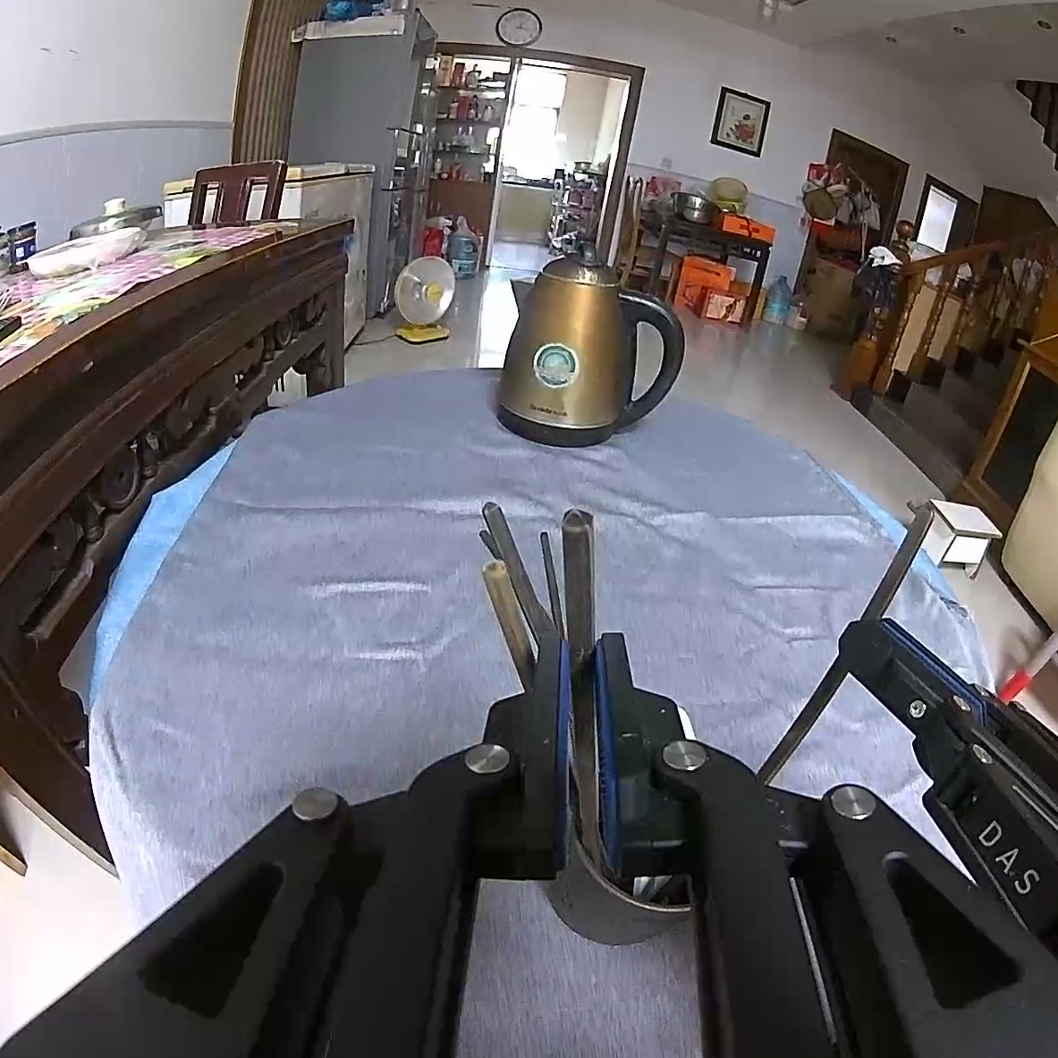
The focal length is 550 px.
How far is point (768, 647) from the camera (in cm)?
42.9
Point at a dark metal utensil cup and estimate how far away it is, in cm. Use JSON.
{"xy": [617, 910], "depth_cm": 17.9}
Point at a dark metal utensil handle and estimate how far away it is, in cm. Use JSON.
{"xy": [577, 575], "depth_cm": 11.2}
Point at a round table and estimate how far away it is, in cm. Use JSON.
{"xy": [304, 539], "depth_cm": 44.2}
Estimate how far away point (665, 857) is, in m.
0.064
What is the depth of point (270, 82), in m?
1.760
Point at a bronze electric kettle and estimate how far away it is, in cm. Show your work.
Location: (581, 365)
Edge pixels: (508, 342), (679, 370)
Apparent size = sqrt((679 - 508)**2 + (370 - 342)**2) = 173 px
Real size ~ 20.6 cm
Distance = focal length * real size / apparent size = 550 * 20.6 / 173 = 65.5 cm
